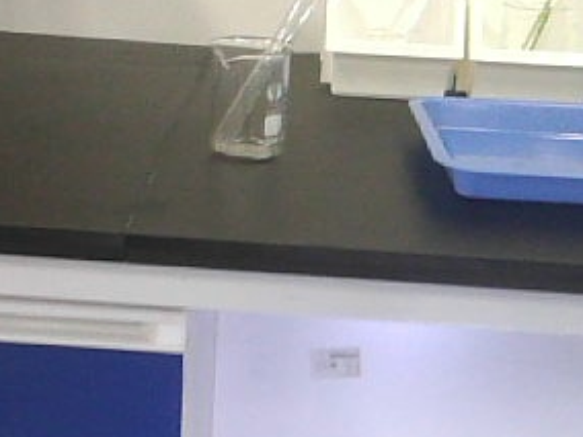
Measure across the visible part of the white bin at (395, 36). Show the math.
Real size ≈ 15.1 cm
Opposite edges: (325, 33), (463, 40)
Size in the image = √((463 - 325)² + (40 - 33)²) = 138 px
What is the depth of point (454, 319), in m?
0.744
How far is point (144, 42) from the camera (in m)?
1.384
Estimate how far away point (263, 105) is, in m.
0.881
